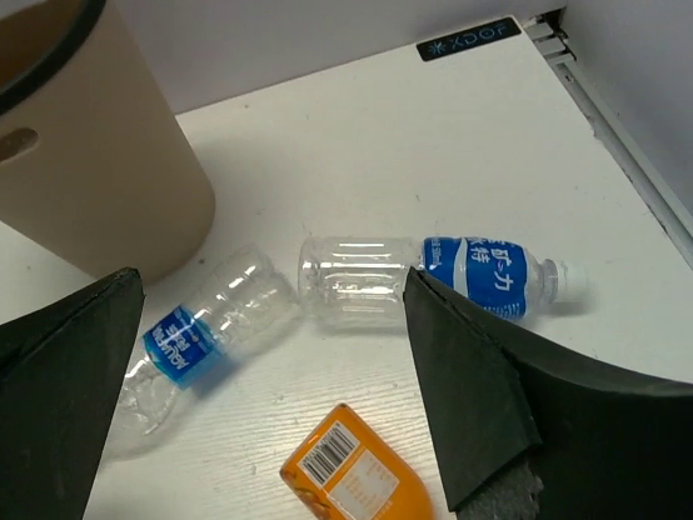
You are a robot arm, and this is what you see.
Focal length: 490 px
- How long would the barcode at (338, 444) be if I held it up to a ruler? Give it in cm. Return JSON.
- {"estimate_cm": 3.5}
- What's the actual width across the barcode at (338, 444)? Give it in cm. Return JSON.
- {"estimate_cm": 1.8}
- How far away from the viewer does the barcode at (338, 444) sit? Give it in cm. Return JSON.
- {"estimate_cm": 29.7}
